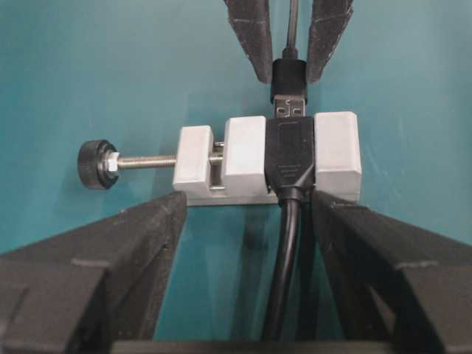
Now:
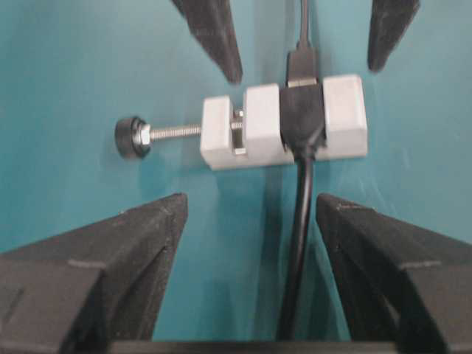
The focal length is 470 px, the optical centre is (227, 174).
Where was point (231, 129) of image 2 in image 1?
moved
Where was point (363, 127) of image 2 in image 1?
moved
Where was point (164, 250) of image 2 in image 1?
on the gripper
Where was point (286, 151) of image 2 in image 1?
moved
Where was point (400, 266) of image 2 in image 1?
on the gripper
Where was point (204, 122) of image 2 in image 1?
moved
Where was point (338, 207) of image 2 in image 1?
on the gripper
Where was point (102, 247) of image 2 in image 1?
on the gripper
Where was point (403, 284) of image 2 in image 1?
on the gripper
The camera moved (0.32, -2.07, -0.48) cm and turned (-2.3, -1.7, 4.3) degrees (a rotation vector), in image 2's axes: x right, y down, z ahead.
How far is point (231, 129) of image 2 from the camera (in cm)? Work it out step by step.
Match in image 1: it moved, so can't triangulate
Depth by eye: about 17.5 cm
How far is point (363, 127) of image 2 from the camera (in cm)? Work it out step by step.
Match in image 1: it moved, so can't triangulate
Depth by eye: about 15.4 cm
